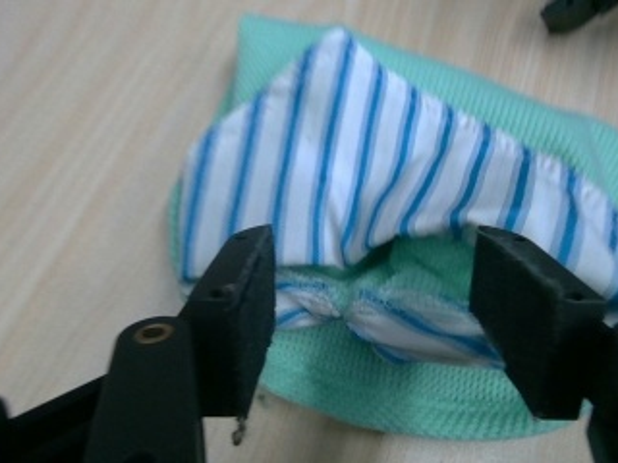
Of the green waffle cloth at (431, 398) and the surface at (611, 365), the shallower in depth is the surface at (611, 365).
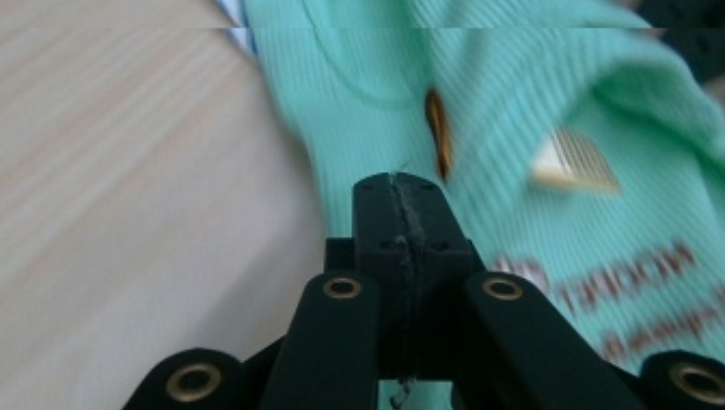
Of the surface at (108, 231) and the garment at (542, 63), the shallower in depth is the garment at (542, 63).
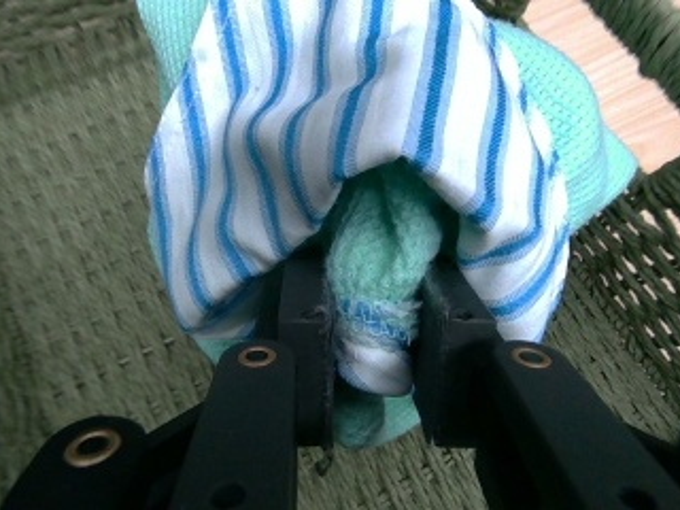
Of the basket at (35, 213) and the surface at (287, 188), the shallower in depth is the surface at (287, 188).
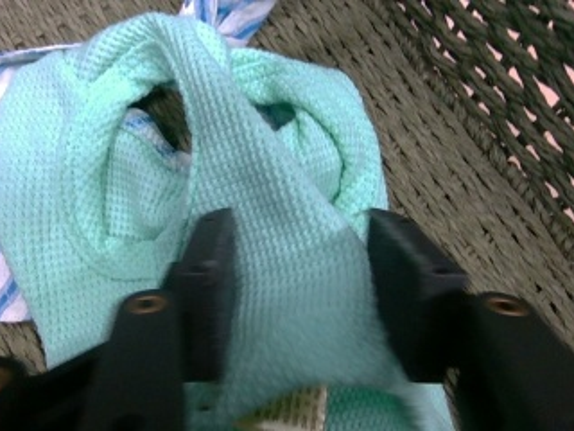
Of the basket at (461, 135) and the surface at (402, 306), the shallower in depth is the surface at (402, 306).
